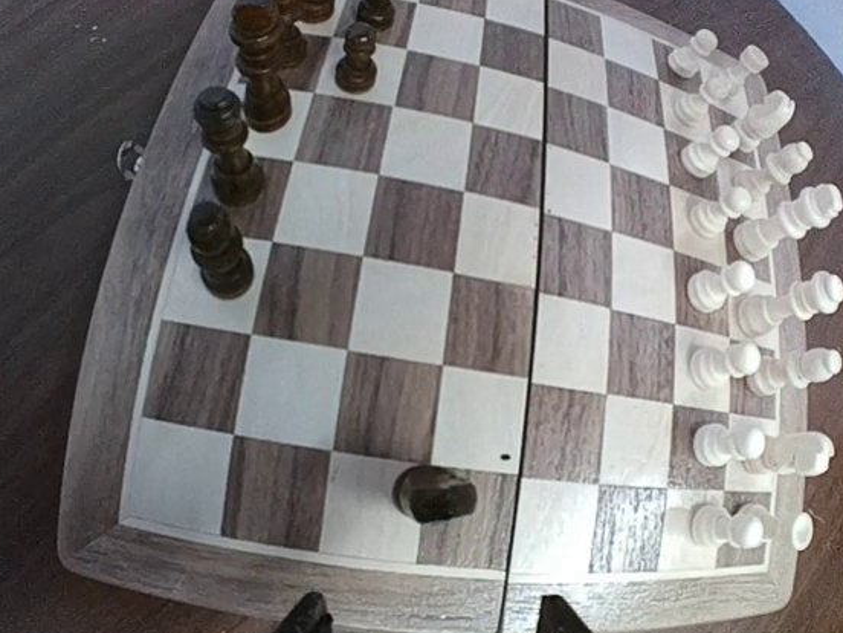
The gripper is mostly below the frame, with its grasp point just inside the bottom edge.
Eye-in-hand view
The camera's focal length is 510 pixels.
fingers to the pale chessmen seen at 817,295 how far
Roughly is fine. Answer: 17 cm
What is the Euclidean distance from the gripper fingertips to the tiny dark wooden chessman seen at 257,31? Roughly is fine. Answer: 15 cm
Tell me which way, left or right, the TCP should go for the board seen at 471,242. Answer: right
Teleop question: on the wrist feed, do I drive up or down to aim at the board? Answer: up
Going 7.4 cm along the direction the fingers point: short of the board still? (Y/N) Answer: Y
